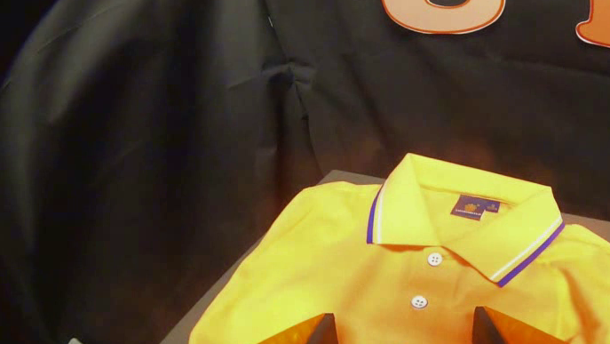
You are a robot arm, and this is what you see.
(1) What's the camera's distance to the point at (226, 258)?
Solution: 30.2 in
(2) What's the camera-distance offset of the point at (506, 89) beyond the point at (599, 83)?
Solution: 7.1 in
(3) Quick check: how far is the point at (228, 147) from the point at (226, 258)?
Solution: 13.3 in
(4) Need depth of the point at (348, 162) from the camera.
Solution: 38.8 in
